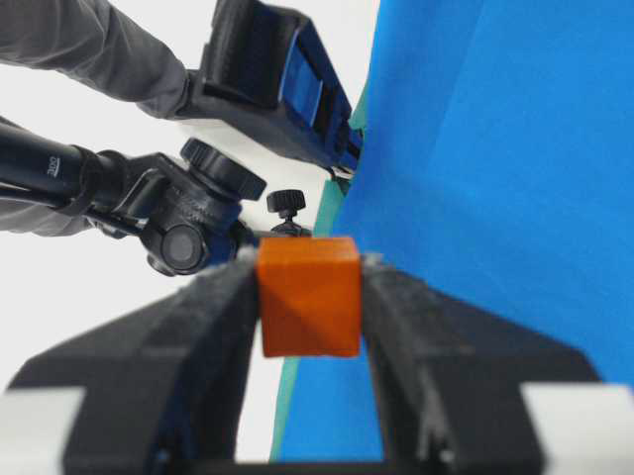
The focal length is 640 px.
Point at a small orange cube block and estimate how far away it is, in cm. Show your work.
Pixel: (309, 277)
Endpoints: (309, 237), (309, 354)
Size in pixels = 354 - 237 = 117 px
Physical size ≈ 2.9 cm
Depth = focal length · physical size / size in pixels = 640 · 2.9 / 117 = 15.9 cm
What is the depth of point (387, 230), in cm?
42.0
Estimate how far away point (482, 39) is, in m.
0.411
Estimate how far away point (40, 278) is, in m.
0.633
